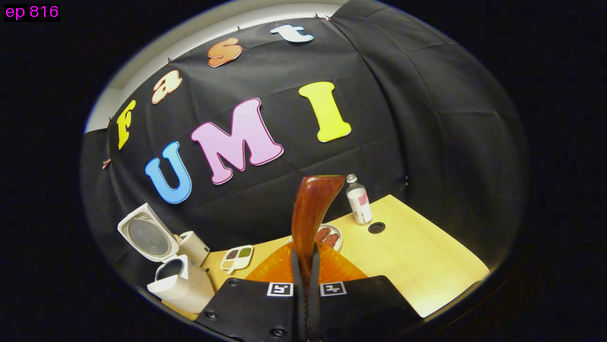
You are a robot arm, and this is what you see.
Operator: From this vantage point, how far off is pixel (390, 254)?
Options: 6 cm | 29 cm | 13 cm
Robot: 29 cm
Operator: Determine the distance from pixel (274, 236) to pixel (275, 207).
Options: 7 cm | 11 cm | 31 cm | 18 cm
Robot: 18 cm
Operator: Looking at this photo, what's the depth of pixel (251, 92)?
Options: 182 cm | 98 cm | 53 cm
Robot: 53 cm
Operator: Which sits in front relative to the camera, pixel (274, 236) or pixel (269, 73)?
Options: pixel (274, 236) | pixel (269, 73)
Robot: pixel (269, 73)
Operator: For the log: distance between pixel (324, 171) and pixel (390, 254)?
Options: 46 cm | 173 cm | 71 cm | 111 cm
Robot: 46 cm
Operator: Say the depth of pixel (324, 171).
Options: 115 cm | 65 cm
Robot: 65 cm
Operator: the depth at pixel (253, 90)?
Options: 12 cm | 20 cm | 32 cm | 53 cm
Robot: 53 cm
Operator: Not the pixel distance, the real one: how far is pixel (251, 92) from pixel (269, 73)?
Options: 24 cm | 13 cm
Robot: 13 cm
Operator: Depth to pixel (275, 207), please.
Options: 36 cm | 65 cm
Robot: 65 cm
